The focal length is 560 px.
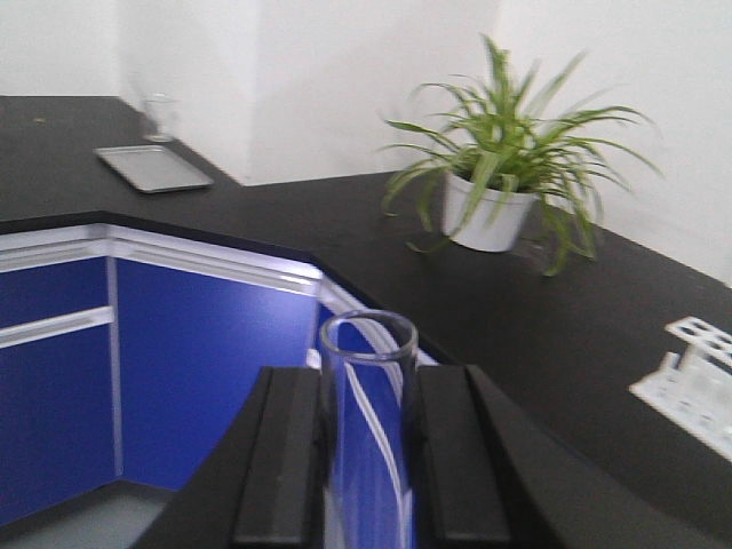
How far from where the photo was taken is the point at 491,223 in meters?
1.039

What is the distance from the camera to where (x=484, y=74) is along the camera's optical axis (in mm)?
1482

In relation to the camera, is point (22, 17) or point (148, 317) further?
point (22, 17)

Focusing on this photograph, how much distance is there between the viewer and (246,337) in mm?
1074

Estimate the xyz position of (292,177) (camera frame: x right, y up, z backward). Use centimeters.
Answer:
(-15.8, 16.9, -122.7)

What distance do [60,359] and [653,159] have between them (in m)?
1.257

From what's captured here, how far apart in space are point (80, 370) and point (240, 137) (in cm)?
55.0

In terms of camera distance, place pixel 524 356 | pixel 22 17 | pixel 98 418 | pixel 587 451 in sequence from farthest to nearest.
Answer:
pixel 22 17, pixel 98 418, pixel 524 356, pixel 587 451

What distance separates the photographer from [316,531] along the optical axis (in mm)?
81

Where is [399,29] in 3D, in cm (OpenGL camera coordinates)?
(7.6, 49.5, -124.1)

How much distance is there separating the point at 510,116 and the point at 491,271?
0.937ft

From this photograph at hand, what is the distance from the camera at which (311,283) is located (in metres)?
1.001

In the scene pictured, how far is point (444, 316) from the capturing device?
0.836m

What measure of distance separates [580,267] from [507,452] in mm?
1072

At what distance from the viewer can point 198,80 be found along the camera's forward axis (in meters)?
1.229

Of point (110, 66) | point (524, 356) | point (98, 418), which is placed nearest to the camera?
point (524, 356)

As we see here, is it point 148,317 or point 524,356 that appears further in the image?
point 148,317

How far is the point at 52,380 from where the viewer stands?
107.3cm

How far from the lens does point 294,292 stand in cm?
101.3

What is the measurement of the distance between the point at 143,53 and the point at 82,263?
2.194 feet

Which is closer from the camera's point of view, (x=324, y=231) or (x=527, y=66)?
(x=324, y=231)

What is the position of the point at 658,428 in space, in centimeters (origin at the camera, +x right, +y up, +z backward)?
(35.4, -21.0, -68.7)

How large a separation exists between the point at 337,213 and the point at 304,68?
0.976ft
